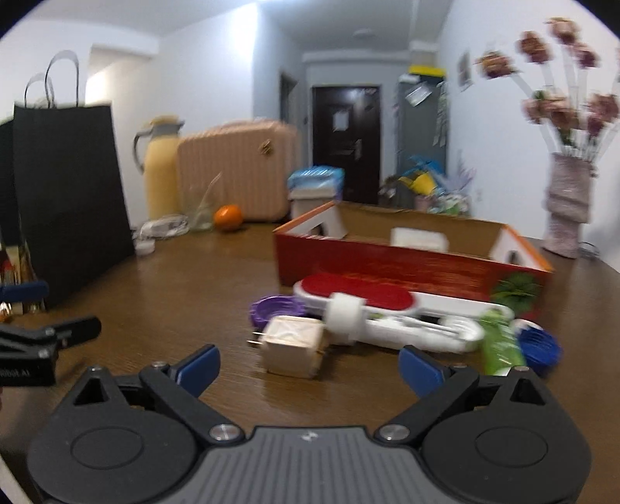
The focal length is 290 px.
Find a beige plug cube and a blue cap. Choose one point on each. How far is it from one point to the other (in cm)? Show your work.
Beige plug cube: at (293, 345), depth ≈ 20.3 cm
Blue cap: at (541, 349), depth ≈ 19.4 cm
Difference in the image plane ≈ 22.1 cm
Depth difference = 20.3 - 19.4 = 0.9 cm
Straight-line distance = sqrt(difference in the image plane^2 + depth difference^2) = sqrt(22.1^2 + 0.9^2) = 22.1 cm
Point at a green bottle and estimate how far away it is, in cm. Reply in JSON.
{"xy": [500, 345], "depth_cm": 19.6}
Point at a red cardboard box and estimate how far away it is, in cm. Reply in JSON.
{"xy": [411, 268], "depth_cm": 29.2}
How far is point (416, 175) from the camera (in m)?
2.573
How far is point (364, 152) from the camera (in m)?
4.275
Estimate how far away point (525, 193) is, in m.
1.003
